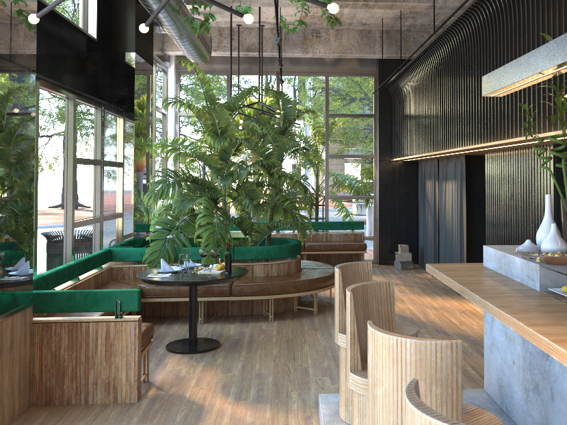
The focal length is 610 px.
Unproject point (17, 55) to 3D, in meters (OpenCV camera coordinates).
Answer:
(-1.89, -1.12, 4.44)

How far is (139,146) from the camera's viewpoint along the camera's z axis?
8.01 meters

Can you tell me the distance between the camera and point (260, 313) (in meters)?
7.78

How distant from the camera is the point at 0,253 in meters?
4.31

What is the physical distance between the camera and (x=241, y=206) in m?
9.03

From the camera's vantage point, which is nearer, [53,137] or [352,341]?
[352,341]

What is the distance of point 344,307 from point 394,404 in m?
1.67

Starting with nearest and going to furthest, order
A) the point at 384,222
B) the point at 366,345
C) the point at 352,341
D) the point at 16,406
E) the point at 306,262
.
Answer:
the point at 352,341
the point at 366,345
the point at 16,406
the point at 306,262
the point at 384,222

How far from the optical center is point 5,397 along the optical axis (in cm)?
448

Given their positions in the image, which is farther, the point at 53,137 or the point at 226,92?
the point at 226,92

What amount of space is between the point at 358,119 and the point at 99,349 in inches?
321

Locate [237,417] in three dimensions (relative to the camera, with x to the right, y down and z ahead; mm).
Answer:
(-313, 1449, 4525)

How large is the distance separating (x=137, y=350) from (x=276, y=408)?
1.15 meters

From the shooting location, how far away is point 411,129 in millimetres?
9877

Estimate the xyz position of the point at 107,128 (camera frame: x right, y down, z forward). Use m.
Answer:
(-2.18, -1.06, 7.74)

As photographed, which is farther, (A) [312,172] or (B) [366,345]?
(A) [312,172]

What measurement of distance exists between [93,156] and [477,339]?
16.2 ft

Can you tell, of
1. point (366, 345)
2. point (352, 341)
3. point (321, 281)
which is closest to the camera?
point (352, 341)

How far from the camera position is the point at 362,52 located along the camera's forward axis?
10977 millimetres

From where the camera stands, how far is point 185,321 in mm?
7497

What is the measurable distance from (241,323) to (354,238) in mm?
4988

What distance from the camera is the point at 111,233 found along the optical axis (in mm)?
7818

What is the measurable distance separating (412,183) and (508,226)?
4.93m
